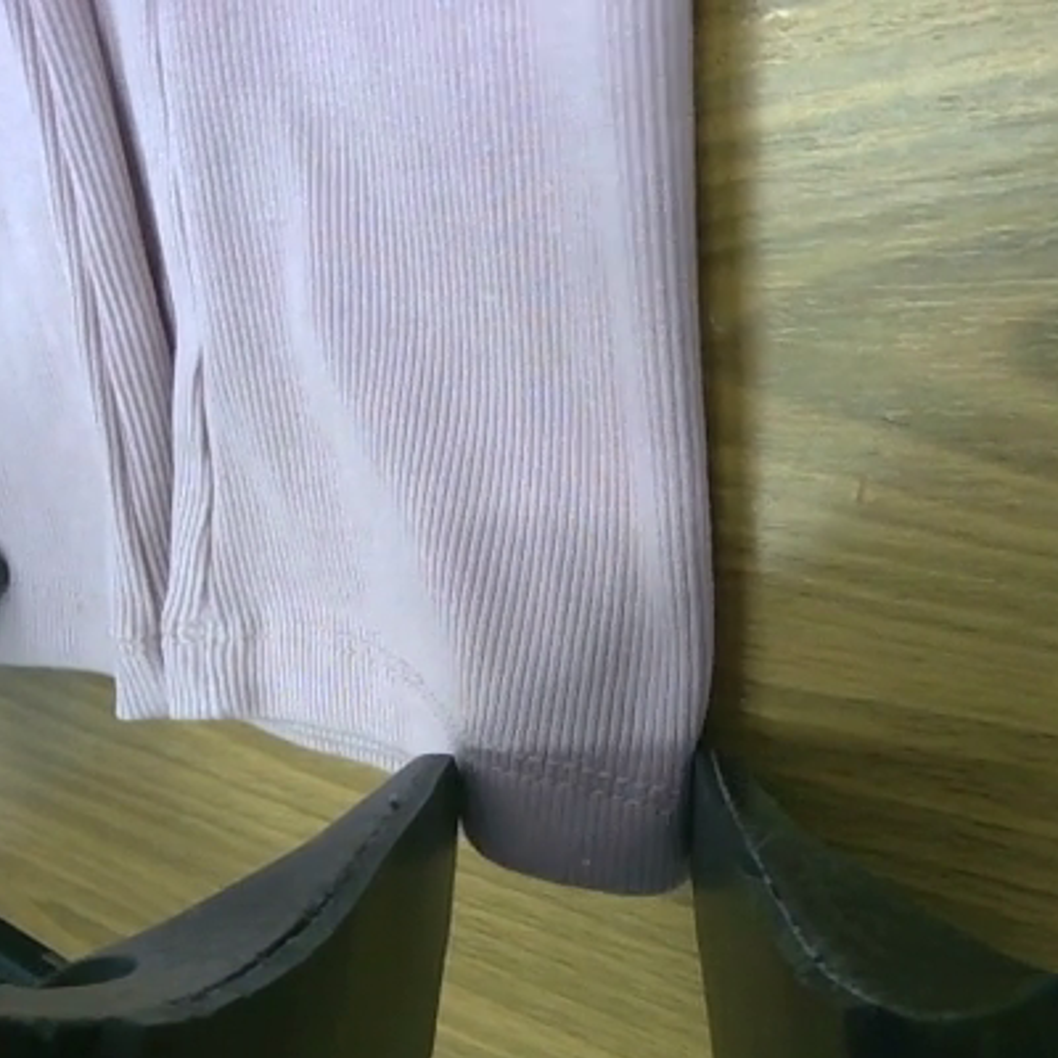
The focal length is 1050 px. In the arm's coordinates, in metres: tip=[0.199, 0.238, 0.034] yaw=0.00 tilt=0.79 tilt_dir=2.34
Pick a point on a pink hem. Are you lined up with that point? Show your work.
Pink hem: at (583, 826)
Going straight down, the gripper lands at: (571, 777)
Gap right in the picture ≈ 0.004 m
Gap up in the picture ≈ -0.006 m
Picture right, in the arm's axes = (cos(yaw), sin(yaw)) = (cos(0.00), sin(0.00)) = (1.000, 0.000)
Picture up, in the arm's axes = (-sin(yaw), cos(yaw)) = (0.000, 1.000)
Move = gap right · picture right + gap up · picture up = 0.004 · (1.000, 0.000) + (-0.006) · (0.000, 1.000) = (0.004, -0.006) m
New position = tip + move = (0.199, 0.238) + (0.004, -0.006) = (0.203, 0.232) m
Distance to move = √(0.004² + (-0.006)²) = 0.007 m
Lined up (within 0.02 m)? 0.007 < 0.02, so yes
